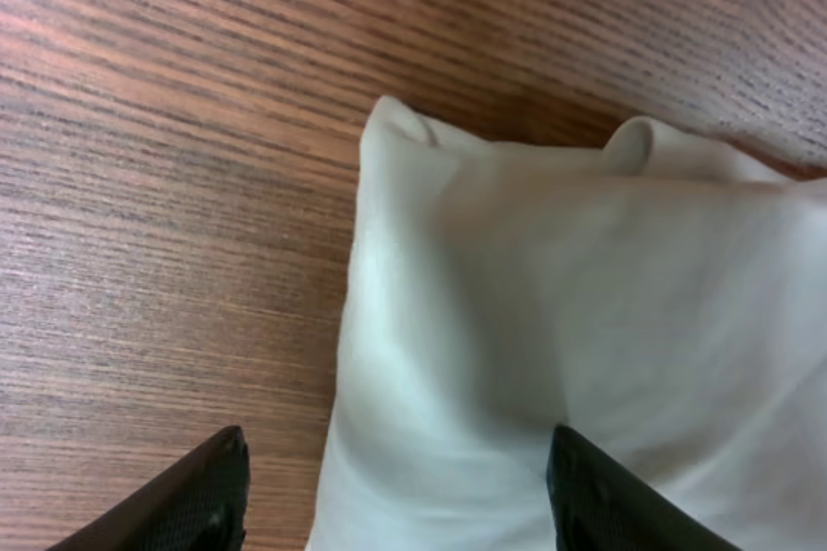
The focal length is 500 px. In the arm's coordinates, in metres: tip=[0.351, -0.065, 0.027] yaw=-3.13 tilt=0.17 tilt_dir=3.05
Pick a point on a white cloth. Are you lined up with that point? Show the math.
White cloth: pixel (633, 290)
Going straight down, the gripper lands at: (381, 371)
Offset right in the image: about 0.063 m
Offset up in the image: about 0.014 m
Image right, in the arm's axes = (cos(yaw), sin(yaw)) = (cos(-3.13), sin(-3.13)) = (-1.000, -0.012)
Image up, in the arm's axes = (-sin(yaw), cos(yaw)) = (0.012, -1.000)
Move = offset right * image right + offset up * image up = 0.063 * (-1.000, -0.012) + 0.014 * (0.012, -1.000) = (-0.063, -0.015) m
Goal = tip + move = (0.351, -0.065) + (-0.063, -0.015) = (0.288, -0.080) m
Distance to move = sqrt((-0.063)^2 + (-0.015)^2) = 0.065 m
Lined up (within 0.02 m)? 0.065 >= 0.02, so no
